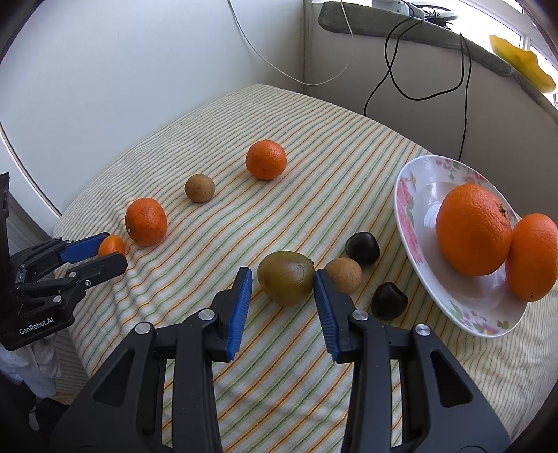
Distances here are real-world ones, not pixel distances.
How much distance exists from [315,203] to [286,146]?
86 mm

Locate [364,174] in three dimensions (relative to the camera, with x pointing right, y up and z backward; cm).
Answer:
(8.2, 4.5, -19.5)

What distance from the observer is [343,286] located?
0.118m

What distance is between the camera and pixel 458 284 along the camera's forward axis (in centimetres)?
11.5

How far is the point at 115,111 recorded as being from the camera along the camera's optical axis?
20.8 cm

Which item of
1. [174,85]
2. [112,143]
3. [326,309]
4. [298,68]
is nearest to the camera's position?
[326,309]

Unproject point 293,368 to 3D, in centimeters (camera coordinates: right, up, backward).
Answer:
(0.7, -8.5, -10.2)

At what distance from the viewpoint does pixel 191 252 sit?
0.151m

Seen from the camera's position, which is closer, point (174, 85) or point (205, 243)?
point (205, 243)

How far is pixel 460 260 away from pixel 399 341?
9.6 cm

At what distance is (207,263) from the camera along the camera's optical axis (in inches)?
5.74

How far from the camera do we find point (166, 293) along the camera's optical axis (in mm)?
130

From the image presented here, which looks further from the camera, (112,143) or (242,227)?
(112,143)

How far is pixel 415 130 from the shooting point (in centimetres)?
36.3

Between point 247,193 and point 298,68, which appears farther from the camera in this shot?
point 298,68

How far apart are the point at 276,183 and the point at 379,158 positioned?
0.382ft

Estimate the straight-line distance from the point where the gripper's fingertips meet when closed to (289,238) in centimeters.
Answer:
3.7

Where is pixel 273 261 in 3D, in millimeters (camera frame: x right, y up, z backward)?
(-4, -21, -108)

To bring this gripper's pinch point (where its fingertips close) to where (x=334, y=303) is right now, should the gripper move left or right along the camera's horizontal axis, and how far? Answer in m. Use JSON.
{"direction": "right", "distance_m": 0.020}

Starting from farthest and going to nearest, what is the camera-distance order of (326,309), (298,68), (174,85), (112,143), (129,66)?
(298,68), (174,85), (112,143), (129,66), (326,309)

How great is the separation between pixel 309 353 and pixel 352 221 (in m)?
0.104

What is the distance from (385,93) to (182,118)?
397 millimetres

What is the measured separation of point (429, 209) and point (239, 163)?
0.611 ft

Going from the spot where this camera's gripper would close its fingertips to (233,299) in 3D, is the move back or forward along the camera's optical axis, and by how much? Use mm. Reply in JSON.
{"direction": "back", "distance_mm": 49}

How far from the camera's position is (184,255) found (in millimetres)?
150

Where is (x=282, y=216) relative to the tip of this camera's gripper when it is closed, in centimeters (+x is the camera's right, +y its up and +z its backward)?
(0.0, 3.9, -4.2)

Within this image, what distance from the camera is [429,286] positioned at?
0.095 metres
